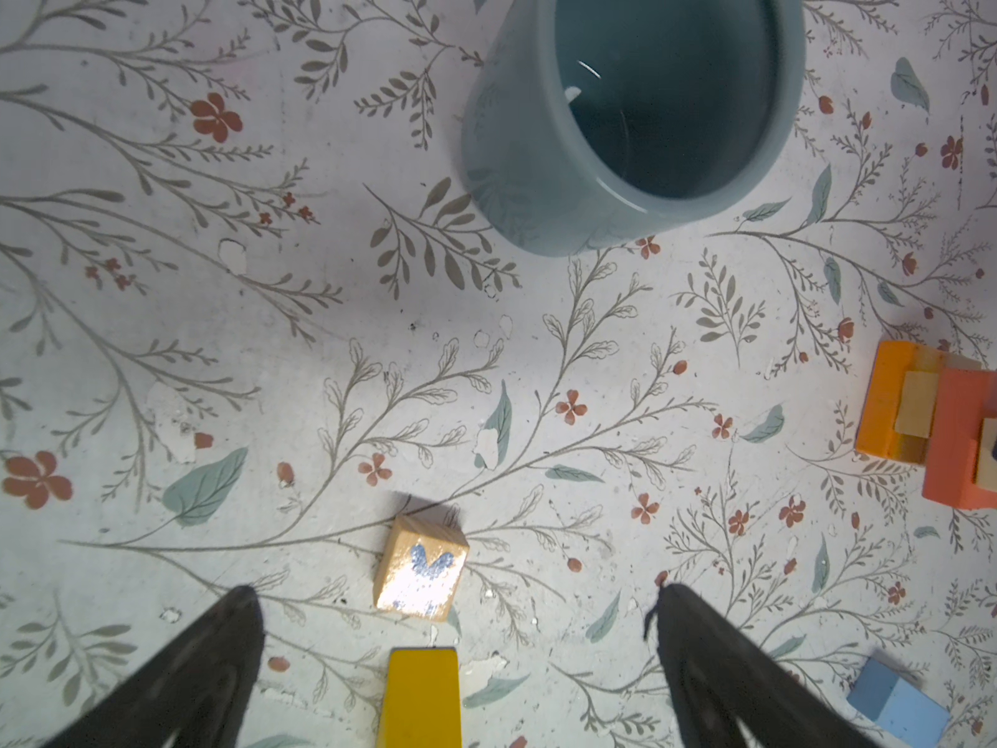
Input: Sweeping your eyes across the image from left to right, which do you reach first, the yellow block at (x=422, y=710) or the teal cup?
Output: the yellow block
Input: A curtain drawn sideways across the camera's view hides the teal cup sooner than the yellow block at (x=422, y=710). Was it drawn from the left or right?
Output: right
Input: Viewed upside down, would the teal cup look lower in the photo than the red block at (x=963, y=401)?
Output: yes
